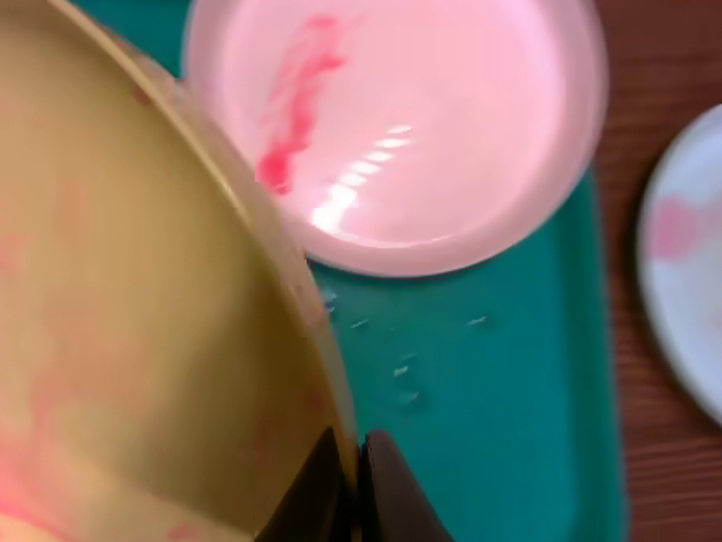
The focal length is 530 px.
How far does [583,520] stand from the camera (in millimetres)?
233

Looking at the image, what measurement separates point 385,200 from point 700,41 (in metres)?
0.201

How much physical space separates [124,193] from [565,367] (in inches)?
8.11

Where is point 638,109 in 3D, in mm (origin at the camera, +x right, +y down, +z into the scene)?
(145, -84, 274)

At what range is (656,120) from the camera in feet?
0.899

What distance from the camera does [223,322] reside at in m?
0.115

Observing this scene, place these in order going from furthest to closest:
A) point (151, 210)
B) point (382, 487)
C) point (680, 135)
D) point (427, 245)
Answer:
point (680, 135) > point (427, 245) > point (151, 210) > point (382, 487)

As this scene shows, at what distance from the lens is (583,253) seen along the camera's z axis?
0.250 m

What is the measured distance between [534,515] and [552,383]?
0.058 metres

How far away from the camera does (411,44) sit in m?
0.258

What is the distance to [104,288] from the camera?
123 mm

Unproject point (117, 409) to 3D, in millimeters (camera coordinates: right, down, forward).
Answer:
(-60, 34, 128)

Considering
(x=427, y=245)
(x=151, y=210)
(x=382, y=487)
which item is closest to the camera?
(x=382, y=487)

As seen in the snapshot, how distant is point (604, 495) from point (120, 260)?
224 mm

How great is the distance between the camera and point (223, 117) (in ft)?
0.754

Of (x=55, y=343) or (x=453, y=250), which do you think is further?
(x=453, y=250)

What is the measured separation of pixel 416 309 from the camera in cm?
24.4

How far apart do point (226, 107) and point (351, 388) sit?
137 millimetres

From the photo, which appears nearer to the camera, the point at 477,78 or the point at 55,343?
the point at 55,343

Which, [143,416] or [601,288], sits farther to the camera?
[601,288]

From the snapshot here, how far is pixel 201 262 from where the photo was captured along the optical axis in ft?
0.372

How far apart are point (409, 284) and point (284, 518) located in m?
0.188

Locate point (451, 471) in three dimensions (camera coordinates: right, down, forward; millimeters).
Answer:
(40, 89, 234)
